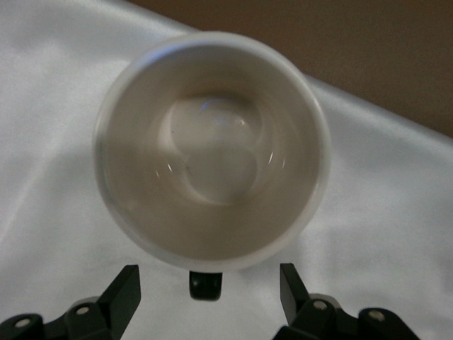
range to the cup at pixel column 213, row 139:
7.7 in.
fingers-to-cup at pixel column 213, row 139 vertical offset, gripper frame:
3.1 in up.
